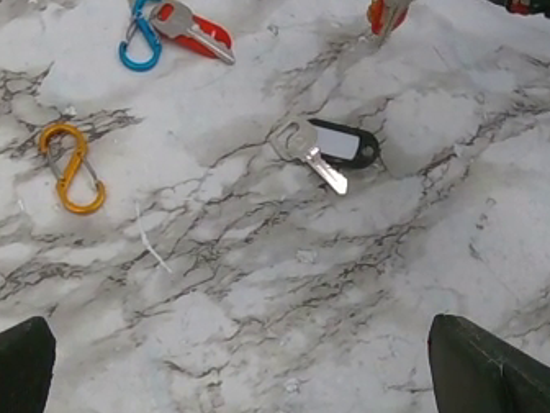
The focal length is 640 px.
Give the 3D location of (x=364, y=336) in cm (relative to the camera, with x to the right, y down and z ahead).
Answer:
(4.6, 6.8, 33.0)

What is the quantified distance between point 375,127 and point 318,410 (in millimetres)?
169

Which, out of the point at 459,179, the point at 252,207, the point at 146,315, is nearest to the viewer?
the point at 146,315

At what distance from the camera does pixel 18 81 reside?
34.7 cm

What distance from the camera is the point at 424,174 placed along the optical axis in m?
0.378

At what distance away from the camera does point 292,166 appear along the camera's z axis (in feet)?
1.185

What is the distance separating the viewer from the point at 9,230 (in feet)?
1.027

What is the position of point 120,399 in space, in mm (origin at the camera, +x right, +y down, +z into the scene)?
(-72, 89, 292)

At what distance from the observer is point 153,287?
31.7cm

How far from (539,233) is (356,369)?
0.476 ft

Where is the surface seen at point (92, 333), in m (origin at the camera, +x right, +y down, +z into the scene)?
(-0.087, 0.060, 0.301)

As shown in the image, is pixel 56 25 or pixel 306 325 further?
pixel 56 25

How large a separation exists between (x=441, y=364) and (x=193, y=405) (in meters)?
0.186

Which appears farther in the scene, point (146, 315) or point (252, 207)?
point (252, 207)

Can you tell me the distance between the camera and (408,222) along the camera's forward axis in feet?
1.191

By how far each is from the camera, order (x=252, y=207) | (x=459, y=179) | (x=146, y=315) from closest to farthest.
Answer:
(x=146, y=315) → (x=252, y=207) → (x=459, y=179)

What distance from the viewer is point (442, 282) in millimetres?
352

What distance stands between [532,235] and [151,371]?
0.233 metres

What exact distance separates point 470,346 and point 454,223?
0.844 ft

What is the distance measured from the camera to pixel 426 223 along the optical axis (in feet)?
1.198

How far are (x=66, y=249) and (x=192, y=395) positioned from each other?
0.310ft

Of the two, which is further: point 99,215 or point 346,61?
point 346,61

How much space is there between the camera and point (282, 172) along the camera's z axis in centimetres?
35.8
